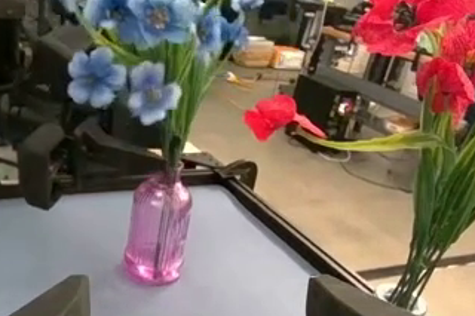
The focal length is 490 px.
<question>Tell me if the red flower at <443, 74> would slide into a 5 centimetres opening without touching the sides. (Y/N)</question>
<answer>Y</answer>
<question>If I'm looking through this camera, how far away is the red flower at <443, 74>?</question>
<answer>19.1 centimetres</answer>
